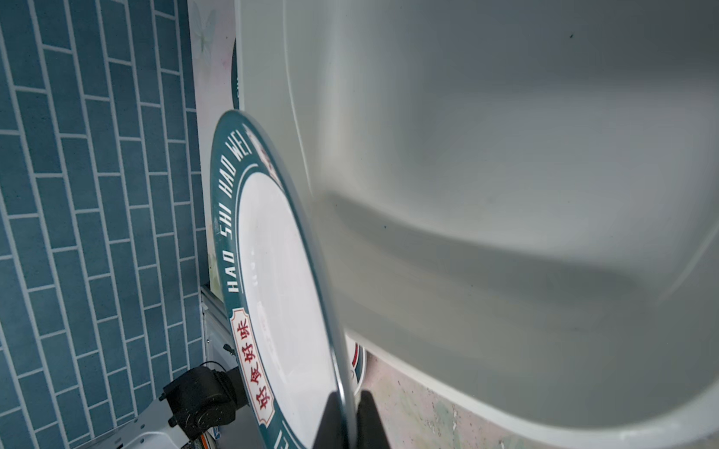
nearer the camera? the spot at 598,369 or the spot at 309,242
spot at 309,242
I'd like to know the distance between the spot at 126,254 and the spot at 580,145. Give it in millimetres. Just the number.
744
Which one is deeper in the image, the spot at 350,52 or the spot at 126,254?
spot at 126,254
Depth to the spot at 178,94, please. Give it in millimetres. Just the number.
605
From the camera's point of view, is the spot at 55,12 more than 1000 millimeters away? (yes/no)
No
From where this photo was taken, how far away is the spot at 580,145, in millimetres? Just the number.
175
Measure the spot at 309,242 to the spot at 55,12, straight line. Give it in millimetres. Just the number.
686
